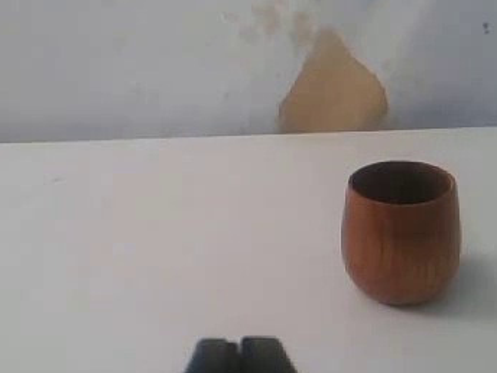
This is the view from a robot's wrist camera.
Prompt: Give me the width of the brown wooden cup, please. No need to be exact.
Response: Roughly 0.07 m

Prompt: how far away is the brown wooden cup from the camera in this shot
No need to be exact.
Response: Roughly 0.41 m

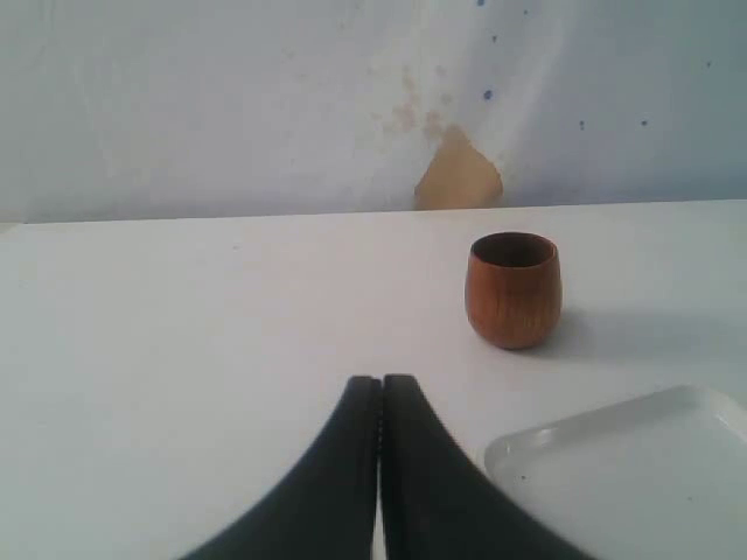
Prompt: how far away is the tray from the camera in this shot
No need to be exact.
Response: Roughly 0.34 m

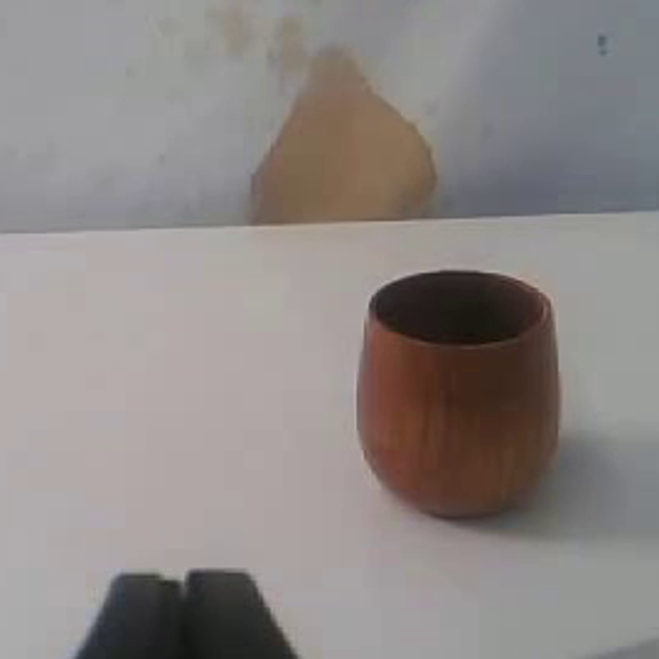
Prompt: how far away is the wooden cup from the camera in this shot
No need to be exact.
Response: Roughly 0.42 m

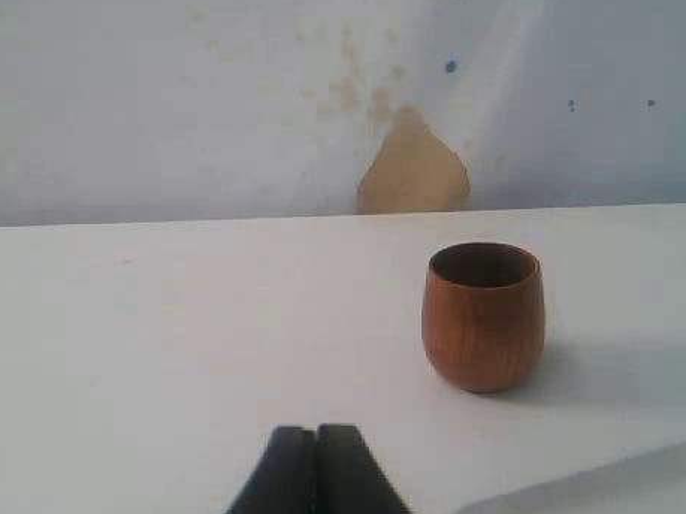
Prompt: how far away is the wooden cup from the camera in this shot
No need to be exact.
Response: Roughly 0.42 m

